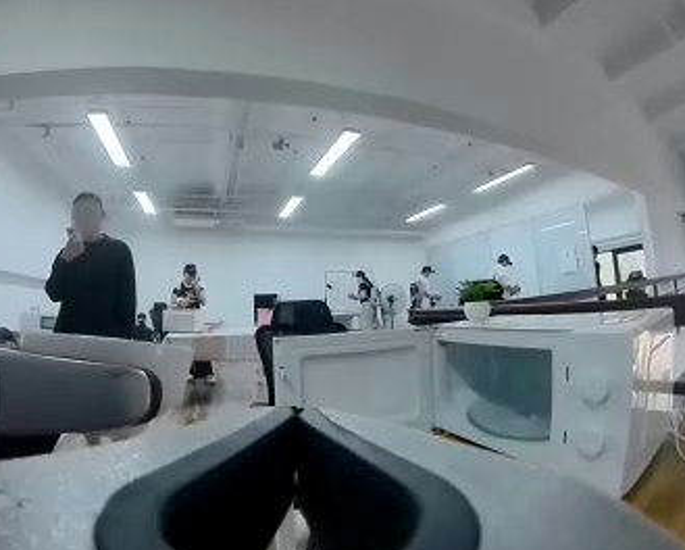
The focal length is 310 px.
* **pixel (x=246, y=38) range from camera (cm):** 131.5
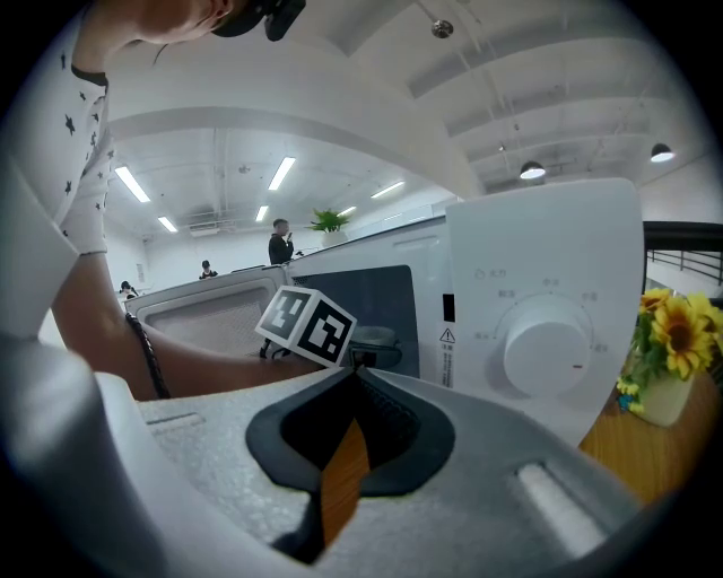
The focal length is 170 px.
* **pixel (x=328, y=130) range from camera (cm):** 115.4
